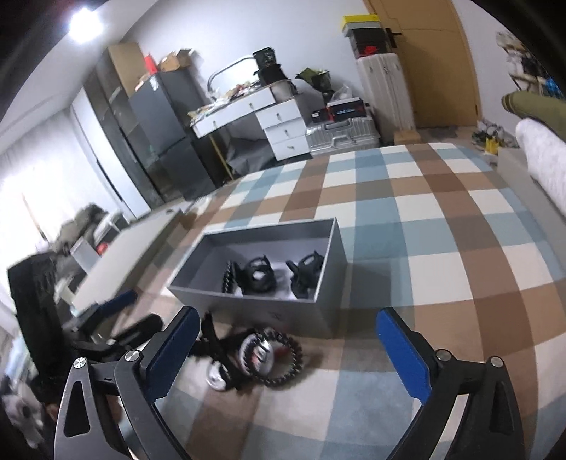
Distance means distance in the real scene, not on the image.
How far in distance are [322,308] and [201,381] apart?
0.16 metres

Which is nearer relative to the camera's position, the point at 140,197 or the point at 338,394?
the point at 338,394

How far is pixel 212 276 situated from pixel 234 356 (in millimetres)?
124

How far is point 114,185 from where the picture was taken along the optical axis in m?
2.36

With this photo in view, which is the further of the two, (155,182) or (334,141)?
(155,182)

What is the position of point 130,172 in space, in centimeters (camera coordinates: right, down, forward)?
(-208.2, -96.5, 218.2)

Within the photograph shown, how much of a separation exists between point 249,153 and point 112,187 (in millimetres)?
2322

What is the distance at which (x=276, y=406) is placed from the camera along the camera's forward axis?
0.498 feet

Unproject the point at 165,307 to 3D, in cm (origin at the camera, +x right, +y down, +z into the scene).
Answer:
(-20.3, 10.0, 30.4)

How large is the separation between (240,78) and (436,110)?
188.5 centimetres

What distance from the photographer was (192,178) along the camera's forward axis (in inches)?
80.15

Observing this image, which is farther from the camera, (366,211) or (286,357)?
(366,211)

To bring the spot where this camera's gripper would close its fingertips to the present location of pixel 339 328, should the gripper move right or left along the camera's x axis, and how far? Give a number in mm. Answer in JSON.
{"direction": "right", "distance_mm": 46}

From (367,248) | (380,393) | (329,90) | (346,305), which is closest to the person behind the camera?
(380,393)

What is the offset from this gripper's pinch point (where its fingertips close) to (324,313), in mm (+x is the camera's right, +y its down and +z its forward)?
(25, 15, 31)

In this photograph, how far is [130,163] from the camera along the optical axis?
2.08m

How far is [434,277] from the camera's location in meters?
0.19

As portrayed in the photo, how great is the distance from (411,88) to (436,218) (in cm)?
199.6

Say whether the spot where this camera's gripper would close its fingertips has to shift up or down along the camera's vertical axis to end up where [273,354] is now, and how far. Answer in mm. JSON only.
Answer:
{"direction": "down", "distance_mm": 61}

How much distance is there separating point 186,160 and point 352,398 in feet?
7.46

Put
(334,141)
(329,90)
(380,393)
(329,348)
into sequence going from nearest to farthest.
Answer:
(380,393) → (329,348) → (334,141) → (329,90)

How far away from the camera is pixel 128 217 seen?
2.72 meters

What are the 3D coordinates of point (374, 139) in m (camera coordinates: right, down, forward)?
(0.565, -0.706, 1.246)

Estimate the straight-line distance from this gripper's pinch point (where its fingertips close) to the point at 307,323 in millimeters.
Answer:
54

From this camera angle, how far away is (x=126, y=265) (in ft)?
1.28

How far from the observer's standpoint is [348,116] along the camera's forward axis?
3.902 feet

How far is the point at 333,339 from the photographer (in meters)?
0.18
